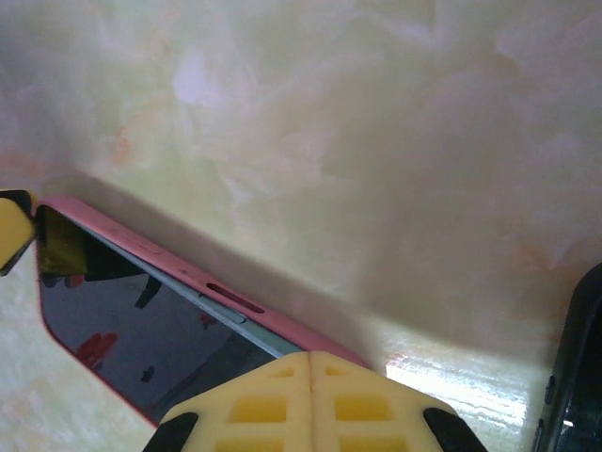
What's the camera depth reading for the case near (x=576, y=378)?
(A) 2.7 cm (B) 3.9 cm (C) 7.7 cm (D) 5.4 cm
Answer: (C) 7.7 cm
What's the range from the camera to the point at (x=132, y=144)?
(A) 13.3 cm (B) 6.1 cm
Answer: (A) 13.3 cm
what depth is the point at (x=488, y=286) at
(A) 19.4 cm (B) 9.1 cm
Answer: (B) 9.1 cm
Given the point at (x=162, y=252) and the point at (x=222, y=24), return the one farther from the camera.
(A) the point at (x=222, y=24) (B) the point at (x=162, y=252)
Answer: (B) the point at (x=162, y=252)
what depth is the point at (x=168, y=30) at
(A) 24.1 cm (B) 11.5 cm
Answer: (B) 11.5 cm
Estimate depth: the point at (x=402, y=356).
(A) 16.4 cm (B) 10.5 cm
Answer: (B) 10.5 cm
